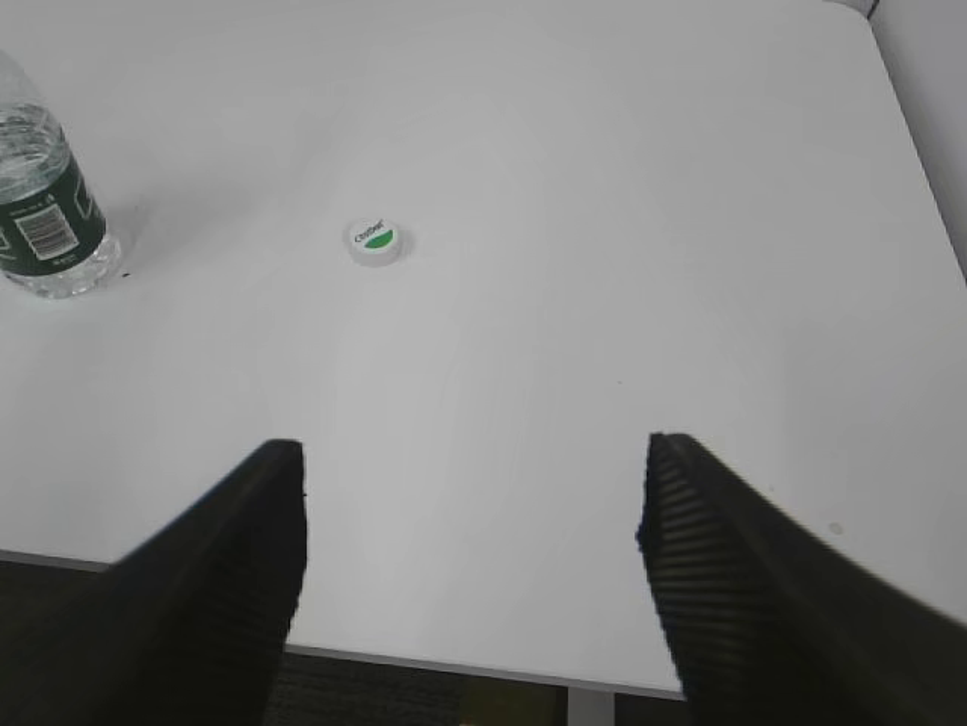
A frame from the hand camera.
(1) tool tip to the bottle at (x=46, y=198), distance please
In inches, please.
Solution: roughly 13.1 in
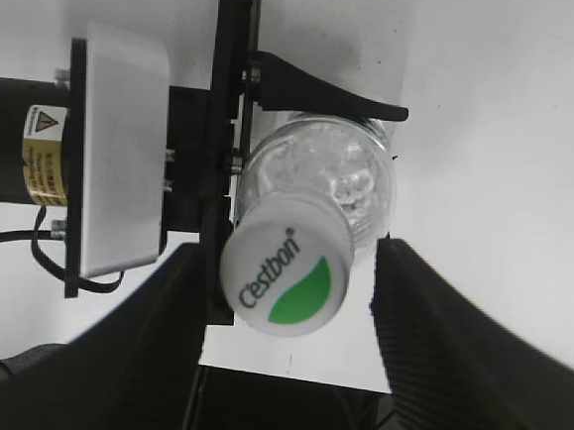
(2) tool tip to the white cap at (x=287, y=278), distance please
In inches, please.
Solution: roughly 0.2 in
